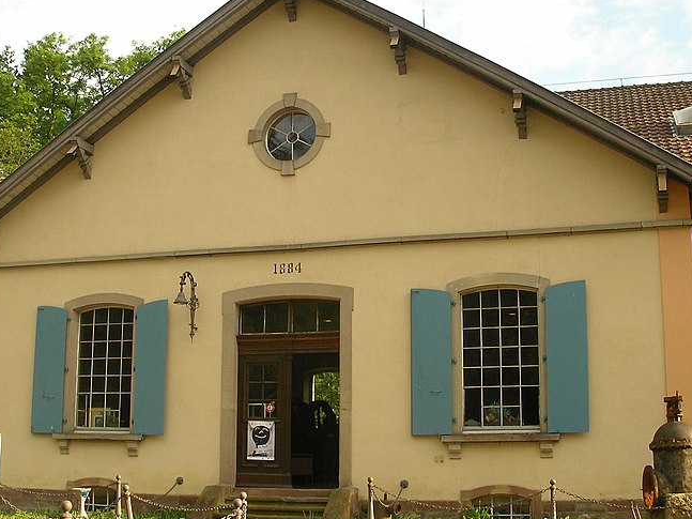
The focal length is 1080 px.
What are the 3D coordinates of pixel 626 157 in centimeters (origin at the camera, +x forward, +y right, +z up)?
(1353, 350, 127)

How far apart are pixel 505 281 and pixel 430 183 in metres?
1.67

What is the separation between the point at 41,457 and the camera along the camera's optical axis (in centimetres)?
1549

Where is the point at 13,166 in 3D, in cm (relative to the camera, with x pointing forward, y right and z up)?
(2749, -848, 237)

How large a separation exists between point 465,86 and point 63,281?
6.52 m

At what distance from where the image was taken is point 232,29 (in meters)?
15.5

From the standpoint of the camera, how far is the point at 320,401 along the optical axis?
56.8 feet

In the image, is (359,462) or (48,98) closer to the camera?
(359,462)

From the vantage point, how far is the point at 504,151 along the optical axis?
1411 cm

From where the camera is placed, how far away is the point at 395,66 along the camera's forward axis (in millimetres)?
14767

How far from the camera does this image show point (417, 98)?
1461cm

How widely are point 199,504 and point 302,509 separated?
1.38 meters

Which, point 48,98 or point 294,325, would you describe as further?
point 48,98

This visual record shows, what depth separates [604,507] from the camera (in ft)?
42.7

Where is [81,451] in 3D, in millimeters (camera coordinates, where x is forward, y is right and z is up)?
(15312, -3756, -2722)

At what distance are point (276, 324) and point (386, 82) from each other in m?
3.69

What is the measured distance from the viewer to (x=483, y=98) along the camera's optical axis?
14.3 metres

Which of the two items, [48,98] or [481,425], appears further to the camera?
[48,98]

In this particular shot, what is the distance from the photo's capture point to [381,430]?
14054mm

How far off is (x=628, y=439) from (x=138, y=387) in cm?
662

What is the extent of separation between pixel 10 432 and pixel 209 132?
5258mm
